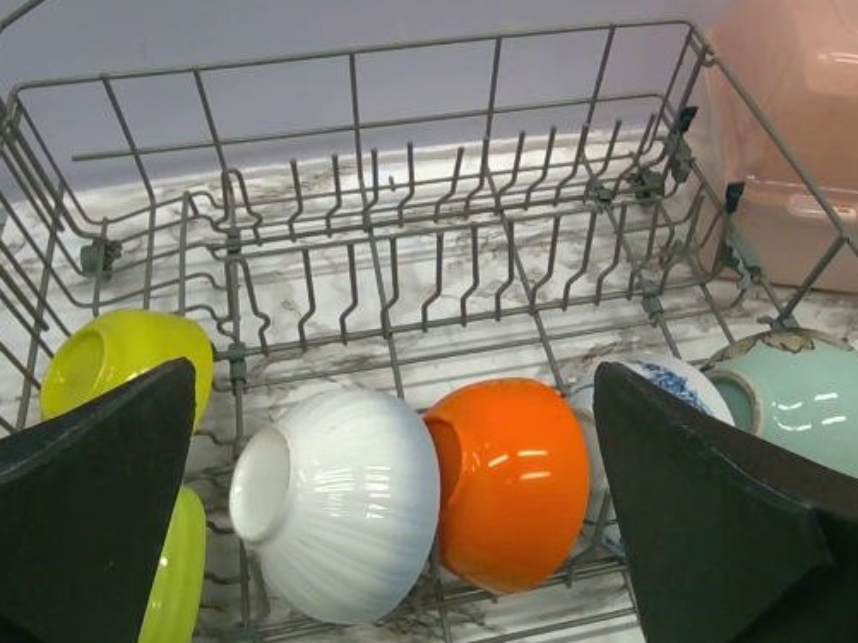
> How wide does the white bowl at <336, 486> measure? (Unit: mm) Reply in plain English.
Roughly 101 mm.
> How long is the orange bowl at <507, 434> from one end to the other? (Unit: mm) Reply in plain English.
Around 107 mm, longest side.
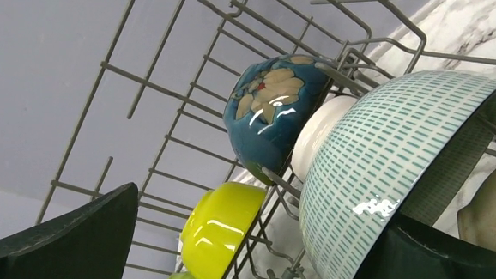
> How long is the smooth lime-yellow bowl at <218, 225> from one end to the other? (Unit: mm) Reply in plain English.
Around 93 mm, longest side.
